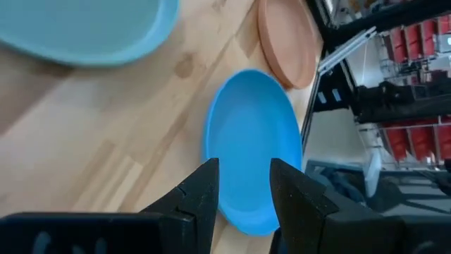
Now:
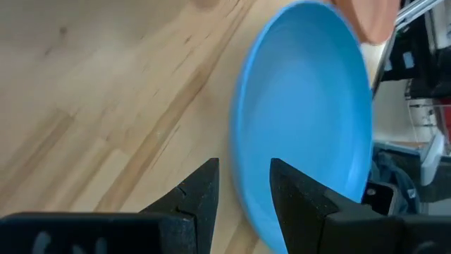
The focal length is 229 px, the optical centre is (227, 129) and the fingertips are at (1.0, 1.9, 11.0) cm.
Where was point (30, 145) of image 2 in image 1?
[93, 161]
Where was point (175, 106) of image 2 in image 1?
[168, 136]
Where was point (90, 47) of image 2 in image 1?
[122, 105]
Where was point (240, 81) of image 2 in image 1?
[207, 118]
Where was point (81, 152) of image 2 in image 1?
[118, 164]
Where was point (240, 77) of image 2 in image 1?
[207, 116]
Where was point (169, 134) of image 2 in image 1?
[165, 153]
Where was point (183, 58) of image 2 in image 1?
[171, 107]
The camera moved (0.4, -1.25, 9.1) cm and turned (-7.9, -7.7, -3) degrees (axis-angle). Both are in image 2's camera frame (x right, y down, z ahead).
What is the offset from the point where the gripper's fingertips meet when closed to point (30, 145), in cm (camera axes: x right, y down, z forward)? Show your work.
Match in image 1: (93, 161)
Lens distortion: small
With the camera's turn undone = (93, 161) rotated by (7.9, 7.7, 3) degrees = (132, 122)
Shift in x = 132 - 30 = 102 px
Pixels from centre = 132 - 227 = -95 px
Depth = (focal length · move right - pixels from centre · move ahead) / shift = (229 · 0.4 - (-95) · 9.1) / 102 = (91.6 - (-864.5)) / 102 = 956.1 / 102 = 9.4 cm
Right of the camera = (x - centre x) · depth / focal length = (30 - 227) · 9.4 / 229 = -8.1 cm
Down from the camera = (y - centre y) · depth / focal length = (145 - 129) · 9.4 / 229 = 0.7 cm
From the fingertips = (right, down, depth) - fingertips = (-8.1, 0.7, 9.4) - (1.0, 1.9, 11.0) = (-9.1, -1.2, -1.6) cm
Between the fingers? no
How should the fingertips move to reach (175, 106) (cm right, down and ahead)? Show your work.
Match in image 1: (168, 136)
Lens distortion: small
With the camera's turn undone = (168, 136) rotated by (7.9, 7.7, 3) degrees = (200, 102)
Shift in x = 200 - 175 = 25 px
Pixels from centre = 200 - 227 = -27 px
Depth = (focal length · move right - pixels from centre · move ahead) / shift = (229 · 0.4 - (-27) · 9.1) / 25 = (91.6 - (-245.7)) / 25 = 337.3 / 25 = 13.5 cm
Right of the camera = (x - centre x) · depth / focal length = (175 - 227) · 13.5 / 229 = -3.1 cm
Down from the camera = (y - centre y) · depth / focal length = (106 - 129) · 13.5 / 229 = -1.4 cm
From the fingertips = (right, down, depth) - fingertips = (-3.1, -1.4, 13.5) - (1.0, 1.9, 11.0) = (-4.1, -3.3, 2.5) cm
Between the fingers? no
